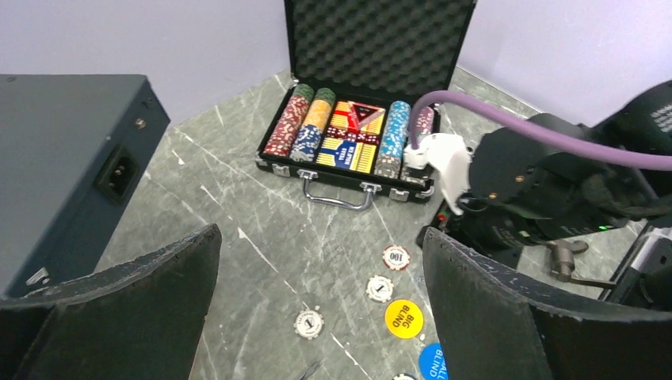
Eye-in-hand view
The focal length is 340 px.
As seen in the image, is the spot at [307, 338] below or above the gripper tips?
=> below
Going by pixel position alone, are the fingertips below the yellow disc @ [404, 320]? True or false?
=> false
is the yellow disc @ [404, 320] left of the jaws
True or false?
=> false
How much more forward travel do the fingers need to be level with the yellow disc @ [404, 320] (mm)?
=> approx. 73 mm
